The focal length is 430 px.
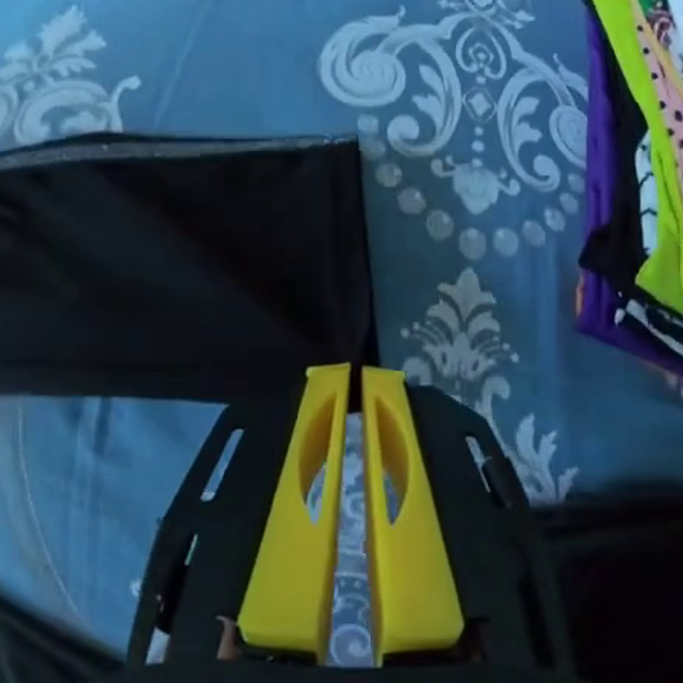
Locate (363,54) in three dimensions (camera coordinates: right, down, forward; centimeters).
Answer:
(2.0, -29.5, 38.9)

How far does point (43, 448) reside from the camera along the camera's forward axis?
321mm

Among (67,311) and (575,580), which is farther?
(67,311)

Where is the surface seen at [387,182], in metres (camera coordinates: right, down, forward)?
(0.040, -0.141, 0.365)

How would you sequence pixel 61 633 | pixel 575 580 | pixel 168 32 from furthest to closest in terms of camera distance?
pixel 168 32 > pixel 61 633 > pixel 575 580

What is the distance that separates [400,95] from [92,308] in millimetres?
342

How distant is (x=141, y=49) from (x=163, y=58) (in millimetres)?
38

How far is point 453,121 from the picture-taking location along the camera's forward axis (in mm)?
379

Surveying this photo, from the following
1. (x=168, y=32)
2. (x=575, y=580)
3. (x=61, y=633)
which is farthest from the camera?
(x=168, y=32)

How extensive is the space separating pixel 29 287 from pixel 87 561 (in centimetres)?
24.9

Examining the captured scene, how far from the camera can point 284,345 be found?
0.328 m

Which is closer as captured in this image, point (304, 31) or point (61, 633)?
point (61, 633)

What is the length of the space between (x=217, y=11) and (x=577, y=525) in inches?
23.70

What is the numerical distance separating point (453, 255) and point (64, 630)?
49.2 centimetres

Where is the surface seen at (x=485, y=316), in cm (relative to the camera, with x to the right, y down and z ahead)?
(11.9, -2.2, 34.6)

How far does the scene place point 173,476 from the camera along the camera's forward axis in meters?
0.320

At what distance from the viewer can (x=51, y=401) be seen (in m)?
0.328

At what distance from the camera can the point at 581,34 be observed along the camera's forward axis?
0.409 m

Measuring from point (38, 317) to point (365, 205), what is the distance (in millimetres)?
304

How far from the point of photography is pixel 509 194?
367mm

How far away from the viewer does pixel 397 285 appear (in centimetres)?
34.9

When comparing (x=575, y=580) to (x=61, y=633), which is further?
(x=61, y=633)

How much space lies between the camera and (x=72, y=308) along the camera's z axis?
33.1cm
